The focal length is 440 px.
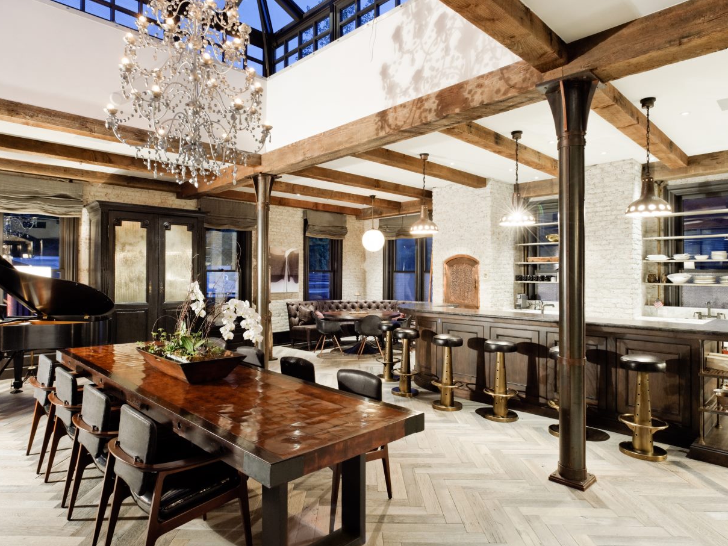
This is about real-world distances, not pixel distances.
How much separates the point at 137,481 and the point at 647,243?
275 inches

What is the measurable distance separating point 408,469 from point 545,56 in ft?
10.2

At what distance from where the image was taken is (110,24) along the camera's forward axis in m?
4.70

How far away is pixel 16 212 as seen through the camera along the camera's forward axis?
20.9 ft

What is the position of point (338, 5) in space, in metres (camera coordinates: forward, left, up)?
(5.92, 0.36, 3.65)

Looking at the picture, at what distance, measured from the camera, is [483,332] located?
16.8 feet

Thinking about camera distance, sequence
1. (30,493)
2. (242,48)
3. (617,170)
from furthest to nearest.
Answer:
(617,170) > (242,48) > (30,493)

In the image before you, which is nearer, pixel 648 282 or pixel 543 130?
pixel 543 130

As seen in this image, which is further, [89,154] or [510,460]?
[89,154]

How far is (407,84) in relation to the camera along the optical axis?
413 centimetres

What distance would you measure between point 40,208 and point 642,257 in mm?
8842

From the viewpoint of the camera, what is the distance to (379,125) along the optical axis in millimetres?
4279

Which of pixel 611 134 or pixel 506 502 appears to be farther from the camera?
pixel 611 134

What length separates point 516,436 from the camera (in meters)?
4.14

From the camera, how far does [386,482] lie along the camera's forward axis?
9.85ft

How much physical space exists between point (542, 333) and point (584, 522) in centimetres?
224

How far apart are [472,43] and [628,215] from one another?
2.45 meters

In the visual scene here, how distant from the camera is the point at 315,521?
8.69 ft

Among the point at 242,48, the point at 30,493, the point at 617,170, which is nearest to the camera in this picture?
the point at 30,493

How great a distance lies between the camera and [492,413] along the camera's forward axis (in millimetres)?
4677

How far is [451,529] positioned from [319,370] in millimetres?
4367

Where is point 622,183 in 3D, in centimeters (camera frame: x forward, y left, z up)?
(618, -356, 124)

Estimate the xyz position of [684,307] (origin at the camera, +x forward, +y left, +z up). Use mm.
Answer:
(6414, -4529, -480)
